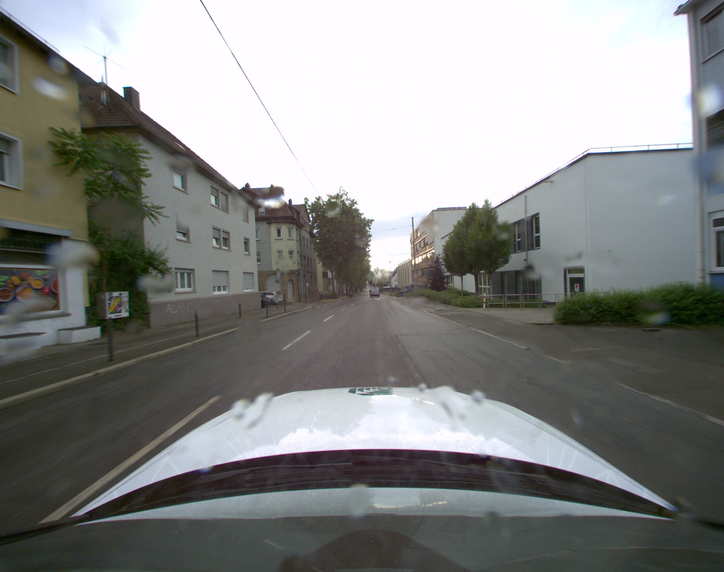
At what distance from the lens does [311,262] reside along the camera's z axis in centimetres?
5016

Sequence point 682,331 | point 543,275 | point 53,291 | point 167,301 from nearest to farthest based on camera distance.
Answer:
point 682,331
point 53,291
point 167,301
point 543,275

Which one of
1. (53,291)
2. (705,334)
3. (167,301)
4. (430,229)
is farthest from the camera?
(430,229)

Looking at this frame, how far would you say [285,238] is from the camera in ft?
120

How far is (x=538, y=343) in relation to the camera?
6.81 meters

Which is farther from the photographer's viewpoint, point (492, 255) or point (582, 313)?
point (492, 255)

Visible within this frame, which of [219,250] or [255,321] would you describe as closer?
[255,321]

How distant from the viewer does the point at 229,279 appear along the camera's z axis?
66.3 ft

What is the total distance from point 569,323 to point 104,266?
17.5 m

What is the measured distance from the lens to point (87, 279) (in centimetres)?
994

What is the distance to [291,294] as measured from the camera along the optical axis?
38341mm

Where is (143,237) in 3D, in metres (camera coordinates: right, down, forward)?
(-10.42, -2.15, 12.61)

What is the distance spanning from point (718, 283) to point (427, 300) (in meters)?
19.2

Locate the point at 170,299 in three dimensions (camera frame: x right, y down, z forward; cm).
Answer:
(-1026, 76, 1414)

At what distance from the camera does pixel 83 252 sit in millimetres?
9845

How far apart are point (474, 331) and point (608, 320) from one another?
450 cm

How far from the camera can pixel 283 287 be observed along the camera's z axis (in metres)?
37.3

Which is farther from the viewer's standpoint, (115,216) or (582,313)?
(115,216)

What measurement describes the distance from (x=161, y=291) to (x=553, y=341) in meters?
16.4

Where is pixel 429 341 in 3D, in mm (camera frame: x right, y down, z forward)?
(1725, 1551, 7454)

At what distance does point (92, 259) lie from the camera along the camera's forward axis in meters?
10.4

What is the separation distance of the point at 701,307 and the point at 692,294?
0.41 metres

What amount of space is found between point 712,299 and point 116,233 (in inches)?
915
